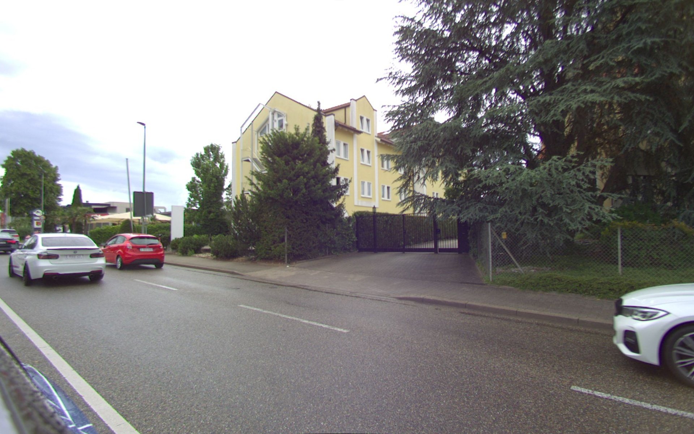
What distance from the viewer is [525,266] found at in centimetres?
1047

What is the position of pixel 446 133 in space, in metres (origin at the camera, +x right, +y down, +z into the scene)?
(2.88, -2.18, 9.86)

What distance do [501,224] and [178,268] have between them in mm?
13296

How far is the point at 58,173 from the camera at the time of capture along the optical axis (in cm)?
7868

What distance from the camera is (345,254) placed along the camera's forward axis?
58.9 ft

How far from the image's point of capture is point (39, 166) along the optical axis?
74.5 m

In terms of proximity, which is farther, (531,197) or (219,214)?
(219,214)

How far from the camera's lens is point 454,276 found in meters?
10.9

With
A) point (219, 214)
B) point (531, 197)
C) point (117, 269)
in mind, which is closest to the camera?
point (531, 197)

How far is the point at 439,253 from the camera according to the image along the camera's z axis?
16.0 meters

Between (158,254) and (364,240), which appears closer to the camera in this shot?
(158,254)

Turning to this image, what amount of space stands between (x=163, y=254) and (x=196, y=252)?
724cm

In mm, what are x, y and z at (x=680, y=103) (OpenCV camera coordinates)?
(8079, -2605, 8593)

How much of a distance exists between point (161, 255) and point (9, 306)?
7066 millimetres

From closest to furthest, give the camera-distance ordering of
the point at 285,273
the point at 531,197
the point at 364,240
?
1. the point at 531,197
2. the point at 285,273
3. the point at 364,240

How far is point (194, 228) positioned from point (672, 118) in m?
40.6

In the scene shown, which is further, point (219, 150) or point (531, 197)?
point (219, 150)

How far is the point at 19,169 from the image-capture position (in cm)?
7187

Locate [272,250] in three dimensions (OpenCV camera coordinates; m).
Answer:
(-3.18, 1.54, 16.58)

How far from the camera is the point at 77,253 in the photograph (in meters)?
9.15

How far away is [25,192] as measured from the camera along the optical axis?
233ft

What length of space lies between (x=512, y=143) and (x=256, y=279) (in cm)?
894

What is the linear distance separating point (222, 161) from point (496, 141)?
130 feet
